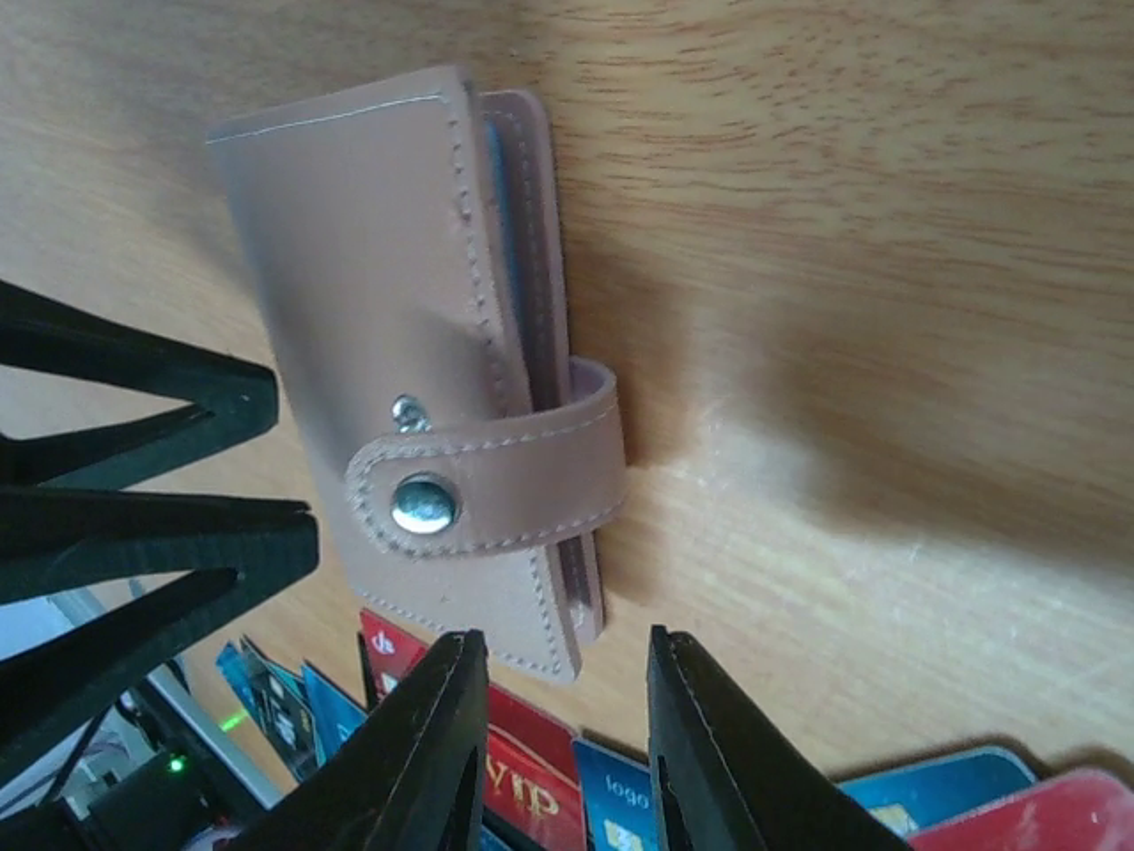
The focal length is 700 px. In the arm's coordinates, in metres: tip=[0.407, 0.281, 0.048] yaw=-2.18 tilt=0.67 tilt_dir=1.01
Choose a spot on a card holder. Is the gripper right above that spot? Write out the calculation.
Card holder: pixel (463, 442)
Spot straight below the gripper: (692, 547)
Gap right in the picture ≈ -0.022 m
Gap up in the picture ≈ 0.026 m
Picture right, in the arm's axes = (cos(yaw), sin(yaw)) = (cos(-2.18), sin(-2.18)) = (-0.572, -0.820)
Picture up, in the arm's axes = (-sin(yaw), cos(yaw)) = (0.820, -0.572)
Move = gap right × picture right + gap up × picture up = -0.022 × (-0.572, -0.820) + 0.026 × (0.820, -0.572) = (0.034, 0.003) m
Target = tip + move = (0.407, 0.281) + (0.034, 0.003) = (0.441, 0.284) m
Distance to move = √(0.034² + 0.003²) = 0.034 m
Lined up (within 0.02 m)? 0.034 ≥ 0.02, so no
